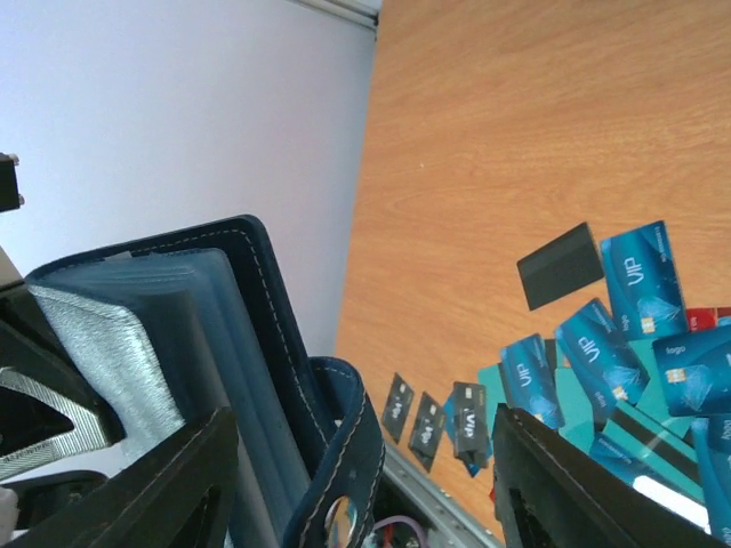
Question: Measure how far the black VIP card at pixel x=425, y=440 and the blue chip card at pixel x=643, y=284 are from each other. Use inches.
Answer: 13.0 inches

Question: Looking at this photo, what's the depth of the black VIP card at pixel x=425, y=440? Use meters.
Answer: 0.563 meters

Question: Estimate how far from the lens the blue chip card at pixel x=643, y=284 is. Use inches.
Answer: 13.4 inches

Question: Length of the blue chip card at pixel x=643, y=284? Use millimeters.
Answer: 84 millimeters

